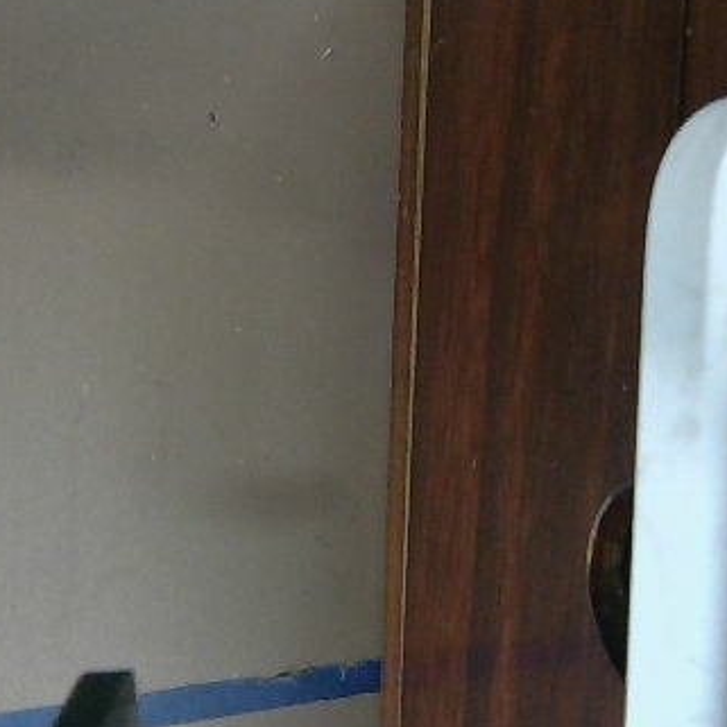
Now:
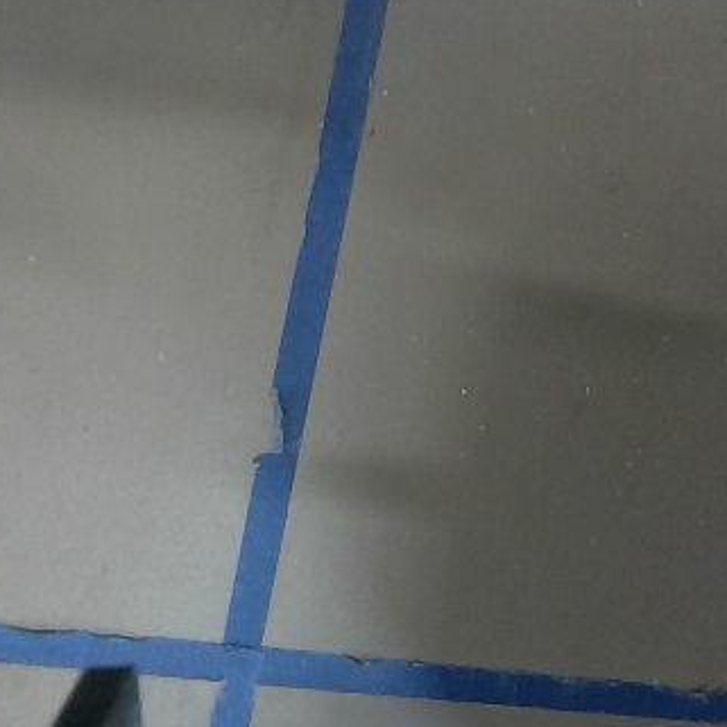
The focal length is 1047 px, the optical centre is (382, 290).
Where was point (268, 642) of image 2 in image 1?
out of view
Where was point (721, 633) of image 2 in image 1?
[297, 609]
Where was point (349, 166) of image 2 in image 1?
out of view
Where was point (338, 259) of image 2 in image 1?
out of view
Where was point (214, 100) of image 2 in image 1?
out of view
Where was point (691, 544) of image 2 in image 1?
[243, 526]
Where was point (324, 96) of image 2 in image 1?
out of view
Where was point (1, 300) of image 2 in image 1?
out of view
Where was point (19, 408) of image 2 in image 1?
out of view
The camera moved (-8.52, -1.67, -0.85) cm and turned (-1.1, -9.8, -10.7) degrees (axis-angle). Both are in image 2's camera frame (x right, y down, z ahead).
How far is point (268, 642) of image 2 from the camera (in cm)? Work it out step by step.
Match in image 1: out of view, so can't triangulate
Estimated depth ≈ 26.4 cm
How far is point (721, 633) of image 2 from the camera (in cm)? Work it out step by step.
Match in image 1: (297, 609)
Lens distortion: small
With the camera's turn undone = (297, 609) rotated by (1.1, 9.8, 10.7) degrees = (420, 582)
Disparity in x = 420 − 721 = -301 px
Pixels from centre = 420 − 382 = 38 px
Depth = (focal length × move right − pixels from centre × move ahead) ÷ disparity = (1047 × (-8.52) − 38 × (-0.85)) ÷ (-301) = (-8920.44 − (-32.3)) ÷ (-301) = -8888.14 ÷ (-301) = 29.5 cm
